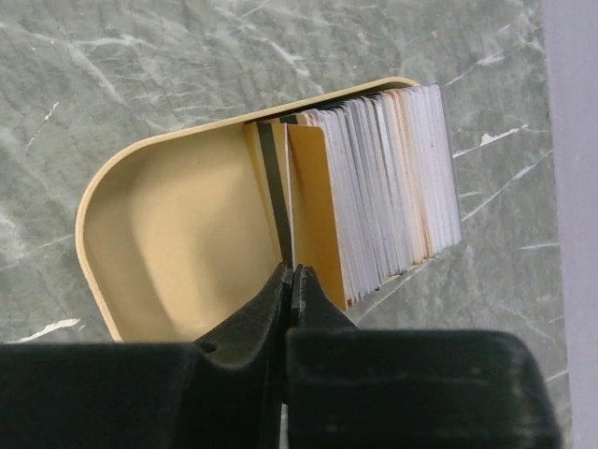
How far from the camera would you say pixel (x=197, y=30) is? Looks like 0.193 metres.
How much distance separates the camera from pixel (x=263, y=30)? Roughly 0.209 metres from the viewpoint.
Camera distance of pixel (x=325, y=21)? Somewhere near 0.226 metres.
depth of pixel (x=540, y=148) Its depth is about 0.346 metres.
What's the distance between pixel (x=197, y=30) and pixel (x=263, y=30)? I get 0.035 metres.
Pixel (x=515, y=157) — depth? Pixel (x=515, y=157) sits about 0.330 metres away.
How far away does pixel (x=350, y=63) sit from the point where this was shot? It's about 0.238 metres away.
